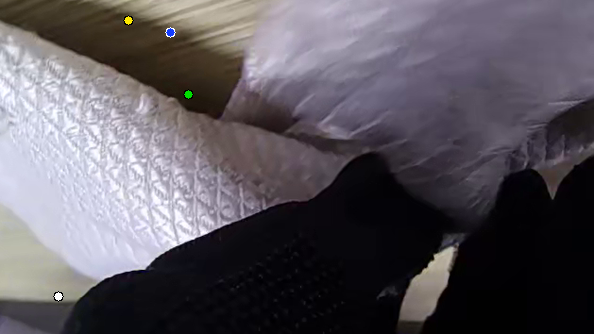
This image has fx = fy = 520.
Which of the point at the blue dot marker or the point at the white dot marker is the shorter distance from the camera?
point at the blue dot marker

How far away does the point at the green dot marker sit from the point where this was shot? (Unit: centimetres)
12.3

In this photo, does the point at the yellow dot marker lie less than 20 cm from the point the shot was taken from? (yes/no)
Yes

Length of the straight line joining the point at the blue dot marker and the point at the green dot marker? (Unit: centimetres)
1.9

